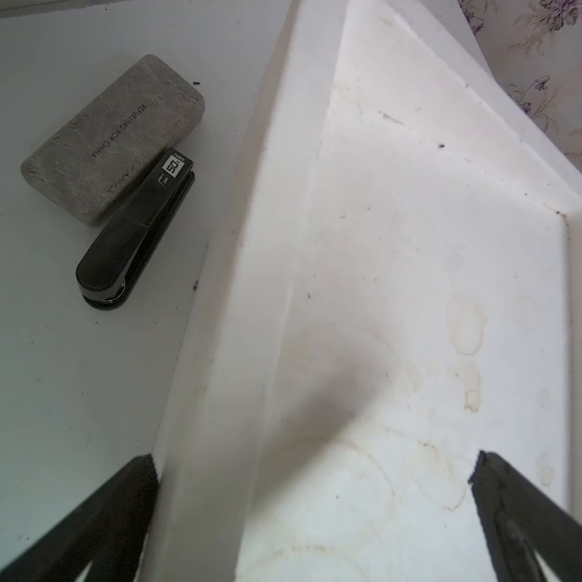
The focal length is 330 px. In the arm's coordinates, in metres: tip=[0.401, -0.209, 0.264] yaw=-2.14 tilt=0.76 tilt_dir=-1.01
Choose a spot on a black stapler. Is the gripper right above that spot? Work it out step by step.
Black stapler: pixel (136, 236)
Spot straight below the gripper: (302, 458)
Offset right in the picture ≈ -0.081 m
Offset up in the picture ≈ 0.121 m
Picture right, in the arm's axes = (cos(yaw), sin(yaw)) = (cos(-2.14), sin(-2.14)) = (-0.539, -0.842)
Picture up, in the arm's axes = (-sin(yaw), cos(yaw)) = (0.842, -0.539)
Move = offset right · picture right + offset up · picture up = -0.081 · (-0.539, -0.842) + 0.121 · (0.842, -0.539) = (0.146, 0.003) m
Target = tip + move = (0.401, -0.209) + (0.146, 0.003) = (0.547, -0.206) m
Length of the move = √(0.146² + 0.003²) = 0.146 m
Lined up (within 0.02 m)? 0.146 ≥ 0.02, so no
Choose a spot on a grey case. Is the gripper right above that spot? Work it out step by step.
Grey case: pixel (111, 141)
Spot straight below the gripper: (302, 458)
Offset right in the picture ≈ -0.111 m
Offset up in the picture ≈ 0.207 m
Picture right, in the arm's axes = (cos(yaw), sin(yaw)) = (cos(-2.14), sin(-2.14)) = (-0.539, -0.842)
Picture up, in the arm's axes = (-sin(yaw), cos(yaw)) = (0.842, -0.539)
Move = offset right · picture right + offset up · picture up = -0.111 · (-0.539, -0.842) + 0.207 · (0.842, -0.539) = (0.234, -0.018) m
Target = tip + move = (0.401, -0.209) + (0.234, -0.018) = (0.635, -0.227) m
Length of the move = √(0.234² + (-0.018)²) = 0.235 m
Lined up (within 0.02 m)? 0.235 ≥ 0.02, so no
